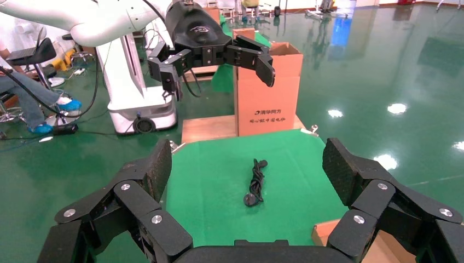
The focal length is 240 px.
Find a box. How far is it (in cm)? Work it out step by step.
Location: (265, 103)
Edge pixels: (234, 89), (298, 89)
Span in the image = 298 - 234 = 64 px
Physical span ≈ 40.6 cm
Depth = focal length * physical span / span in the image = 240 * 40.6 / 64 = 152.2 cm
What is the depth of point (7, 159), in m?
1.95
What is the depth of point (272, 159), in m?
0.85
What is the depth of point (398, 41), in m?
3.75
